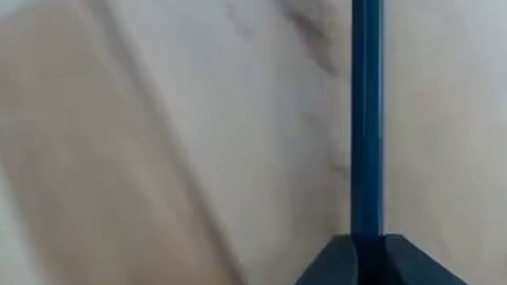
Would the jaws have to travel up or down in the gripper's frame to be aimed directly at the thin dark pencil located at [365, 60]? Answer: up
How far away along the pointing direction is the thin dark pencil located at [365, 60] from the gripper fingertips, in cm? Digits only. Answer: 1.8
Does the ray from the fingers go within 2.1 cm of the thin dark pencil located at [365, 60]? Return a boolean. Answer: False
